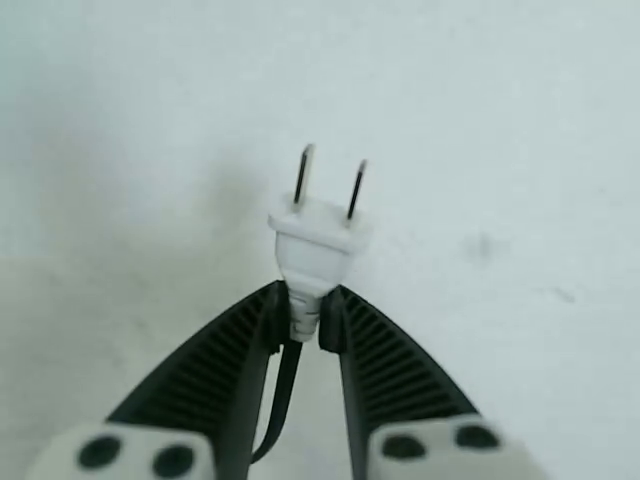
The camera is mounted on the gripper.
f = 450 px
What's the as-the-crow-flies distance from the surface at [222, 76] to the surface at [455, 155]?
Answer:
Approximately 3.1 inches.
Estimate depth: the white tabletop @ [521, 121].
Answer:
Approximately 5.6 inches.
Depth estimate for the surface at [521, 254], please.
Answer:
Approximately 6.1 inches.
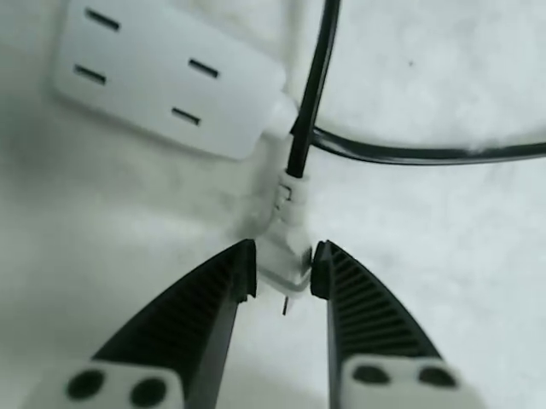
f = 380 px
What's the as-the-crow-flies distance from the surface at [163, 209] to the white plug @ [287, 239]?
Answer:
Approximately 1.6 inches.
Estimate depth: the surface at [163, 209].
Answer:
Approximately 4.8 inches.
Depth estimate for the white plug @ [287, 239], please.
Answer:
Approximately 4.6 inches.
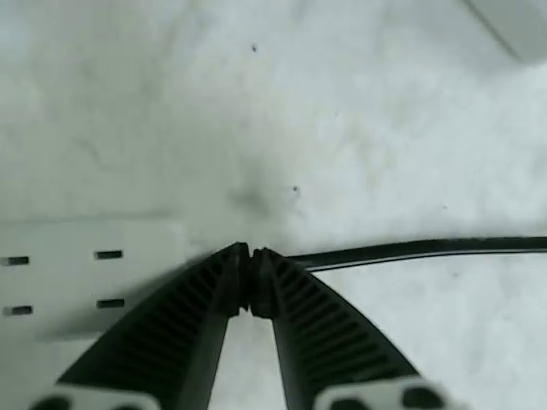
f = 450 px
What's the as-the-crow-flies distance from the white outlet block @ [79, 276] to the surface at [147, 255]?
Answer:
Approximately 0.8 inches.
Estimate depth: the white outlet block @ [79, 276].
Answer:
Approximately 5.0 inches.
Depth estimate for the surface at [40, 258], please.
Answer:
Approximately 5.0 inches.
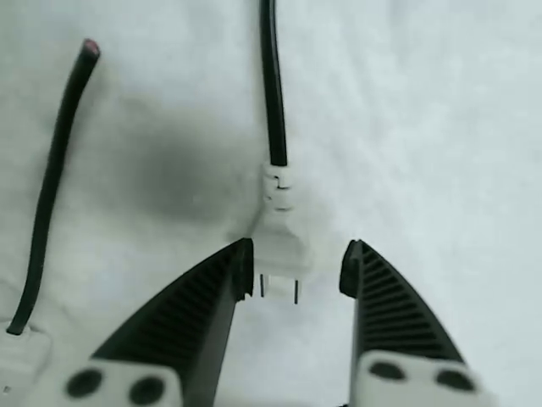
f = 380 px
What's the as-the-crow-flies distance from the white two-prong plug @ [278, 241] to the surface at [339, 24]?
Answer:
Approximately 2.7 inches.
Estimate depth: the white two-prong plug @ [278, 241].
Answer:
Approximately 5.1 inches.
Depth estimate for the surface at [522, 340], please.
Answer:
Approximately 6.3 inches.
